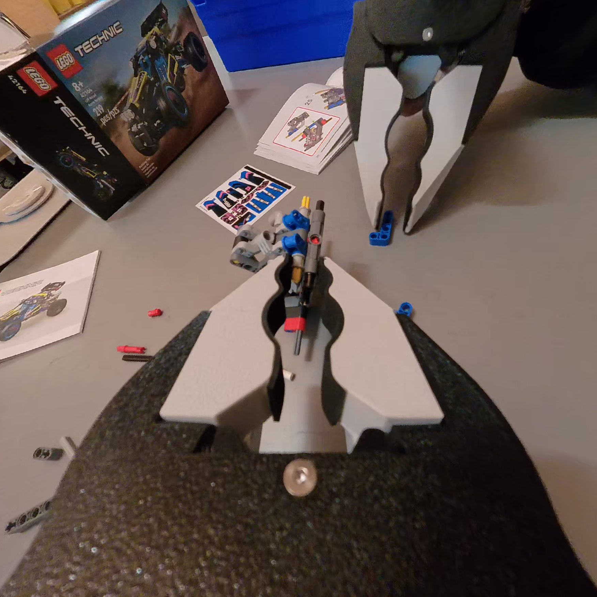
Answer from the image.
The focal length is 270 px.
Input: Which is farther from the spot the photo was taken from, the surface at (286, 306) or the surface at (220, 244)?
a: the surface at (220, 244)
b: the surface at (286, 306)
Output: a
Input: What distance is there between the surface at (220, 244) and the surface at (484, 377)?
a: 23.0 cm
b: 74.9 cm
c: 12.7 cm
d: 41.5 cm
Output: a
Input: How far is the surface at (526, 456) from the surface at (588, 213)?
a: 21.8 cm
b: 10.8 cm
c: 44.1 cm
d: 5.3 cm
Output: a
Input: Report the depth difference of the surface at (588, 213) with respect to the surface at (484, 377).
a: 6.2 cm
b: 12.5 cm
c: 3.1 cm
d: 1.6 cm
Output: c
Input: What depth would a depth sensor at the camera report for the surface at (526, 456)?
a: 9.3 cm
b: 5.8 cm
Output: b
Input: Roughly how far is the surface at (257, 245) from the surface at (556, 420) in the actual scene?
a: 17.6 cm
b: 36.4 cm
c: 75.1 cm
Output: a
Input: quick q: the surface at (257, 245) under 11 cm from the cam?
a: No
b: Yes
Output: a
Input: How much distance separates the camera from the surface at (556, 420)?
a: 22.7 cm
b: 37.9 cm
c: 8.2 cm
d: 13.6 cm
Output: d
